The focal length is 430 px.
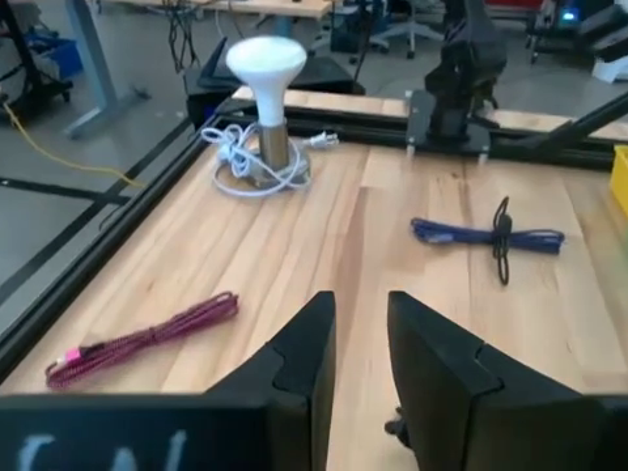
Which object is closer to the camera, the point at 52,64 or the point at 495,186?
the point at 495,186

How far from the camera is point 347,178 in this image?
1.945 ft

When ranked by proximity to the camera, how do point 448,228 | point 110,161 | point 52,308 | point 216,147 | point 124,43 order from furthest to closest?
point 124,43, point 110,161, point 216,147, point 448,228, point 52,308

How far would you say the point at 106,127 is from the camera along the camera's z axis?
2.62 meters

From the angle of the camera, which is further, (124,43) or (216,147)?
(124,43)

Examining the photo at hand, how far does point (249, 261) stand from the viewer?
1.534ft

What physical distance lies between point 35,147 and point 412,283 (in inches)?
104.50

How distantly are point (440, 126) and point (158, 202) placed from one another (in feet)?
1.36

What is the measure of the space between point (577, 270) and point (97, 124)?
111.52 inches

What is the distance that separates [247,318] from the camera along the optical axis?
0.41m

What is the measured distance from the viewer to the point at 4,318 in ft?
4.95

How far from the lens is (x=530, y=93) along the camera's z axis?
9.841 ft

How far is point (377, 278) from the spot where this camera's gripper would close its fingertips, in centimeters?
34.3

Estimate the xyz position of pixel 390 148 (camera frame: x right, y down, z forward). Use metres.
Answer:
(0.120, -0.135, 0.658)

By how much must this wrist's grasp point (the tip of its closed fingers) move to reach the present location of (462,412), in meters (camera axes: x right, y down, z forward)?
(0.009, 0.007, -0.046)

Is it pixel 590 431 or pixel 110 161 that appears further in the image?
pixel 110 161

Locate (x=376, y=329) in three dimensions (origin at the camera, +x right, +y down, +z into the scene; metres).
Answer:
(0.059, 0.088, 0.397)

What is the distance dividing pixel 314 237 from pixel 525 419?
0.45 m

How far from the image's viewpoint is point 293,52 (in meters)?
0.50

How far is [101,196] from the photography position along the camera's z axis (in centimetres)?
207.8

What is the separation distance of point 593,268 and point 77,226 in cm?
198.3

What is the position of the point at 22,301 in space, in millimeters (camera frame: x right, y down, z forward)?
(-1066, 242, 1566)

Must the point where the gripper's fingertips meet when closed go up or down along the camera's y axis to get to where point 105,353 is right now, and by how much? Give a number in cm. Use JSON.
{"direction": "down", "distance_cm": 8.0}

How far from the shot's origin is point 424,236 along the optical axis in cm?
48.6

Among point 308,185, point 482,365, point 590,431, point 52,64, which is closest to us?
point 590,431

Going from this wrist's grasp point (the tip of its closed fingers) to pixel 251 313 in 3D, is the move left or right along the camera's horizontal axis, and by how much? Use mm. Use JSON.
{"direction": "left", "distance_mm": 73}

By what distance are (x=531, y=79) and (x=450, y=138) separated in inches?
124.52
